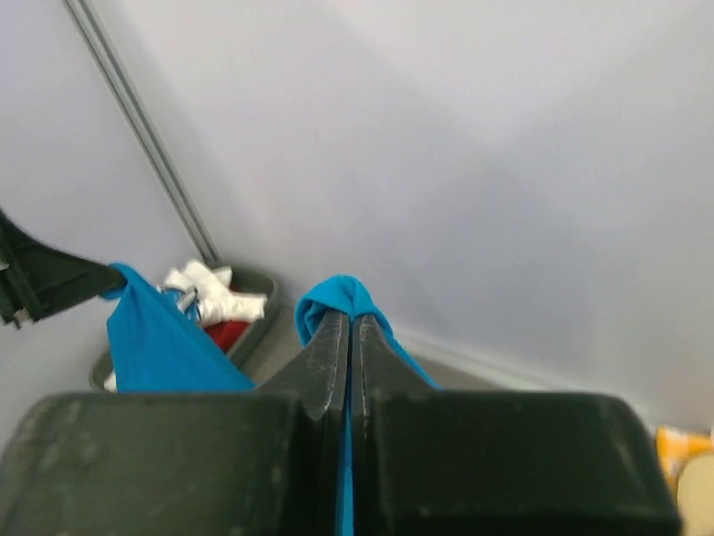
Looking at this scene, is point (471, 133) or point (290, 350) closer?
point (471, 133)

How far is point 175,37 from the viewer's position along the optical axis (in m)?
0.622

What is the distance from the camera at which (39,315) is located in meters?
0.354

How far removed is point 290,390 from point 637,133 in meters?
0.440

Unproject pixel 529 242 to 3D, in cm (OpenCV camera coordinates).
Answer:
(21.0, -3.0, 53.5)

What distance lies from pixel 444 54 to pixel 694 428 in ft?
1.927

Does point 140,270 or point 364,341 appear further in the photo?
point 140,270

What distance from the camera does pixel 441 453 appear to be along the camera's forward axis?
1.25 inches

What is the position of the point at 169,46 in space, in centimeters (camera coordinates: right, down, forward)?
(-28.1, -32.8, 64.2)

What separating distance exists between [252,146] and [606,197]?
503 millimetres

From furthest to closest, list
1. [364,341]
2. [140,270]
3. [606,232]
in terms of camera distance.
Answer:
[140,270]
[606,232]
[364,341]

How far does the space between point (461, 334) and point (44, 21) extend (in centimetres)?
79.6

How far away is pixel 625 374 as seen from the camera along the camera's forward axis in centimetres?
59.0

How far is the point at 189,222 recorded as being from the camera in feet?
3.040

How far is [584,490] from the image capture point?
30 millimetres

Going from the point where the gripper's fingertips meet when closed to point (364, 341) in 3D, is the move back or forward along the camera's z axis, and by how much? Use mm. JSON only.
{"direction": "back", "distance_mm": 41}

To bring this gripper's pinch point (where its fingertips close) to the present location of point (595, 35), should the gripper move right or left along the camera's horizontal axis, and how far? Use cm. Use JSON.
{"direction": "right", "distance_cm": 20.3}

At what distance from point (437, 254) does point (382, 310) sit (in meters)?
0.206

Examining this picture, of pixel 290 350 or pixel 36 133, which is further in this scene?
pixel 290 350

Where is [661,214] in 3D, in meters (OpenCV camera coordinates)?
(0.302, -0.052, 0.432)

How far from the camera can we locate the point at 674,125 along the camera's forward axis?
37.8cm

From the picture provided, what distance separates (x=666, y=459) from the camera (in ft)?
1.822

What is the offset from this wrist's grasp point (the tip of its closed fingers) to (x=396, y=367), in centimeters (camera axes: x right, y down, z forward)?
(1.1, 0.3, -5.8)

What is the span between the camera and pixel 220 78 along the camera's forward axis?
63.1 centimetres

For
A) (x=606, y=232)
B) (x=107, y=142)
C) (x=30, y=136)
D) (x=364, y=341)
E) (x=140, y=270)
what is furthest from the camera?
(x=140, y=270)

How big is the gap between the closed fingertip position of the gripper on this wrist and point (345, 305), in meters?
0.011

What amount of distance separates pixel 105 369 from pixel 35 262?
538 millimetres
